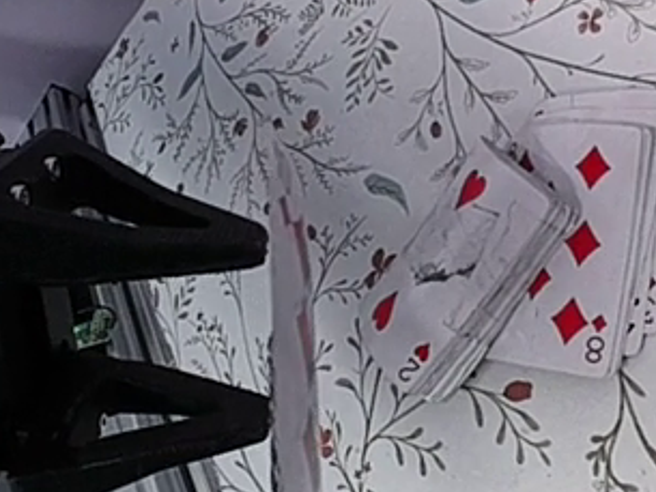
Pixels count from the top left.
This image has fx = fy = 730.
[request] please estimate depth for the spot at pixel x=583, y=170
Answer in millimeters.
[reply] 237 millimeters
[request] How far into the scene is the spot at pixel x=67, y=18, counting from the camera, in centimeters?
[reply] 59.2 centimeters
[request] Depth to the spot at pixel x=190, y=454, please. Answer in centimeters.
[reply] 20.1 centimeters
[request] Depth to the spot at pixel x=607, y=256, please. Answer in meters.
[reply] 0.228 meters
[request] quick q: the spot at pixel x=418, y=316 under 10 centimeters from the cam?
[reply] no
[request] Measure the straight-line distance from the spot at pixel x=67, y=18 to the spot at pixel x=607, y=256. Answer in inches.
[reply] 20.6 inches
